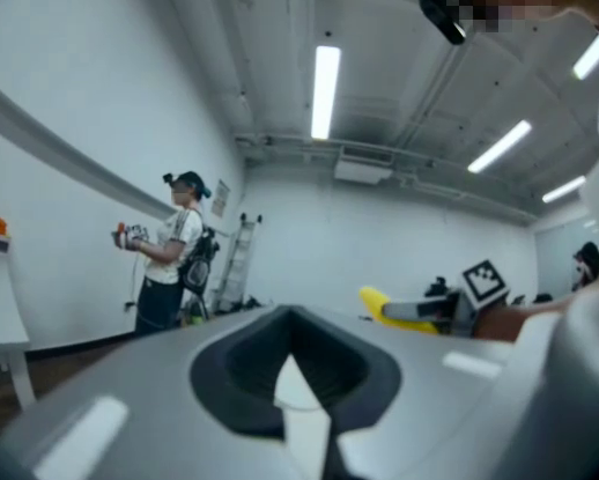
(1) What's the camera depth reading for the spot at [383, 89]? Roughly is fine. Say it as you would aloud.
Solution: Six feet.
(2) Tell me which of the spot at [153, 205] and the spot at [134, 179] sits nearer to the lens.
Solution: The spot at [134, 179].
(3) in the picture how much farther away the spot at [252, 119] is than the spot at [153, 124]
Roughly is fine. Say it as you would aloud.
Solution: Three feet.
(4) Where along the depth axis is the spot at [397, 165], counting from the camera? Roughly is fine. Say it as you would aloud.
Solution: Nine feet.
